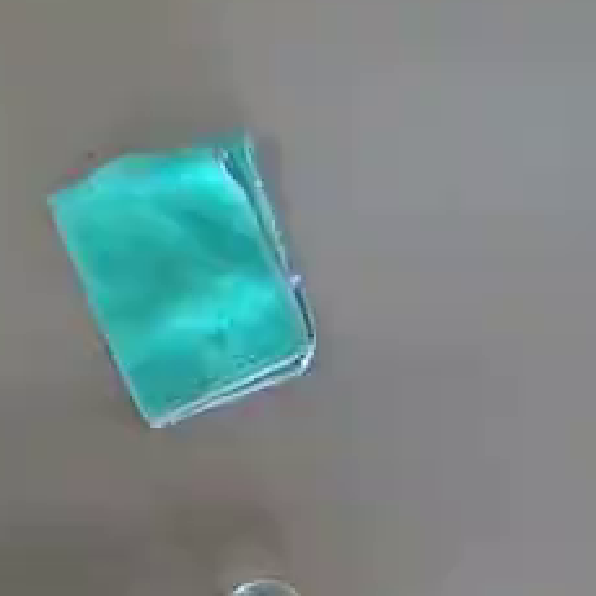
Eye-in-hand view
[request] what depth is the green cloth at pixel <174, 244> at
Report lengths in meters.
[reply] approximately 0.569m
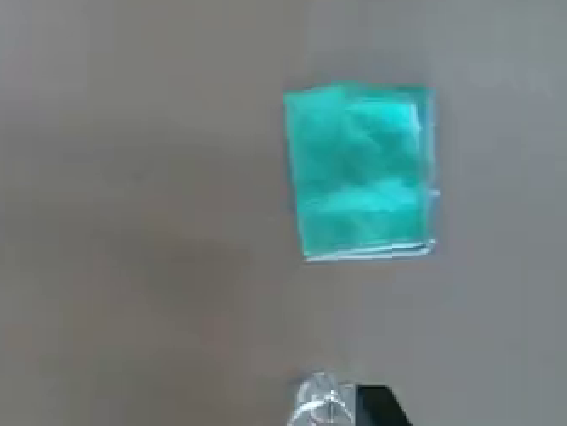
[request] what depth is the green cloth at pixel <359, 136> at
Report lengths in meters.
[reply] approximately 0.544m
